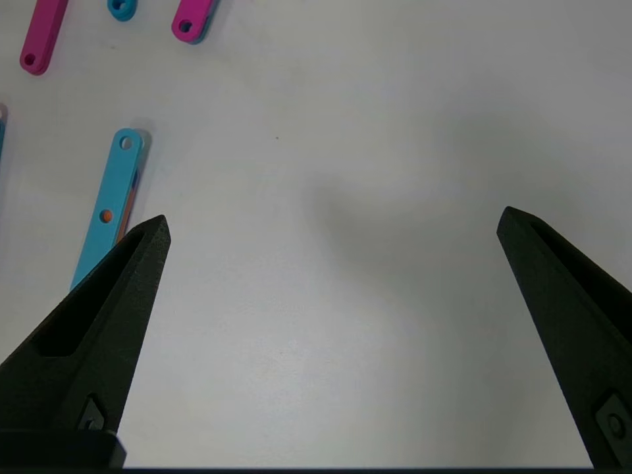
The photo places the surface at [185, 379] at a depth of 27.0 cm.
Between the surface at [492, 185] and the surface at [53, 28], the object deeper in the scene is the surface at [53, 28].
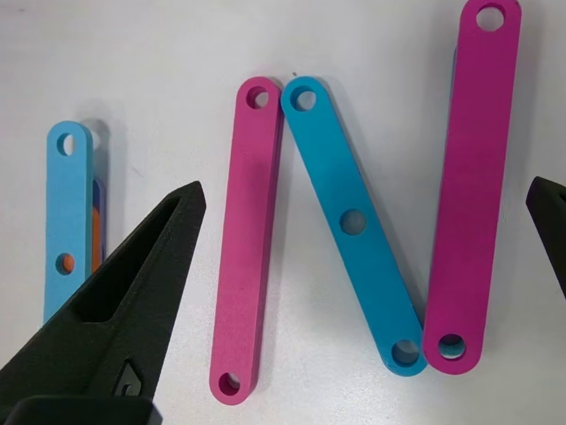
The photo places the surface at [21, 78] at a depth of 21.1 cm.
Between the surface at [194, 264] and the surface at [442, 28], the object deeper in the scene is the surface at [194, 264].
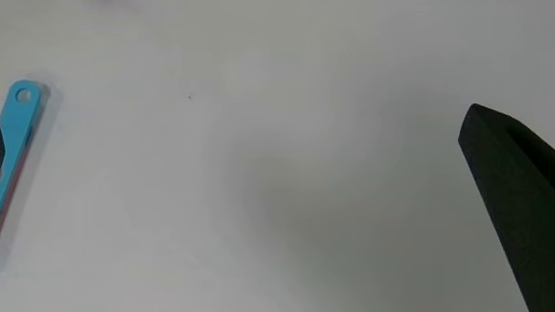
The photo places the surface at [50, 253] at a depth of 32.8 cm.
